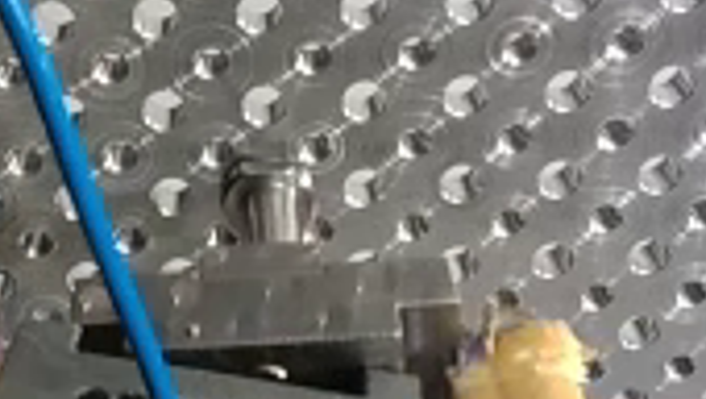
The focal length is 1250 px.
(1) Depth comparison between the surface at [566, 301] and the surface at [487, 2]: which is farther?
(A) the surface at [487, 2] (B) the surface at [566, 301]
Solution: B
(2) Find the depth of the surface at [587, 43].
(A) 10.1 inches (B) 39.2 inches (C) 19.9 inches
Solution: A
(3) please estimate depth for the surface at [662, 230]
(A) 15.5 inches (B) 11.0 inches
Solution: B
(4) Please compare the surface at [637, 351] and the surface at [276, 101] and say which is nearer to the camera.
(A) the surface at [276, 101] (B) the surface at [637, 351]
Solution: A
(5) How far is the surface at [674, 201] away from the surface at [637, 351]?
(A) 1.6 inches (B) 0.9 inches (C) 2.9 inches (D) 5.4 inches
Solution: A
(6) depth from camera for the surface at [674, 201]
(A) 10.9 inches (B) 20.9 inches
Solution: A
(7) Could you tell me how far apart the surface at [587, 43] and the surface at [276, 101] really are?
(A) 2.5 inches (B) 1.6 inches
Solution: A
